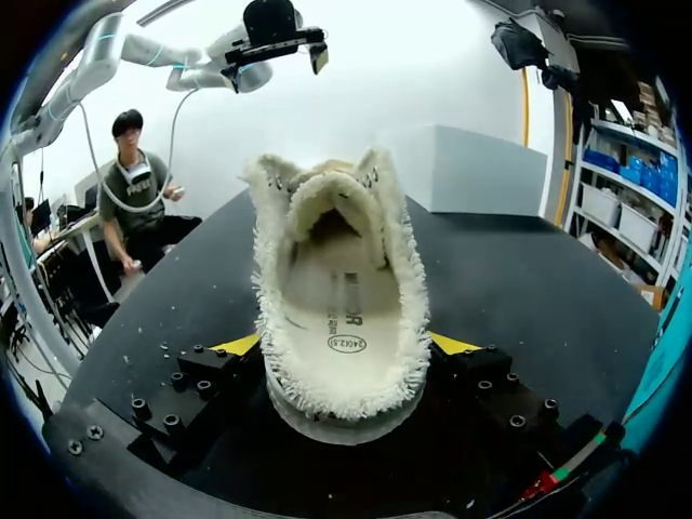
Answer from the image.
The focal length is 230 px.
[INFO] camera proximity the shoe located at [341, 271] vs the insole located at [344, 325]: the insole
[INFO] farthest of the spot at pixel [225, 220] and the spot at pixel [513, 108]: the spot at pixel [513, 108]
[INFO] the spot at pixel [458, 223] camera range: 305 millimetres
